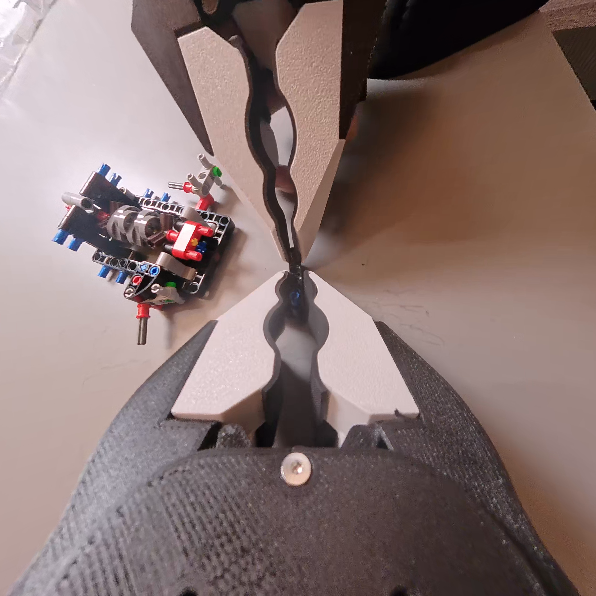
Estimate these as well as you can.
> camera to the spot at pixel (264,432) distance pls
0.133 m
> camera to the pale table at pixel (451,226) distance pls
0.153 m
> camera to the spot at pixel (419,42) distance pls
0.183 m
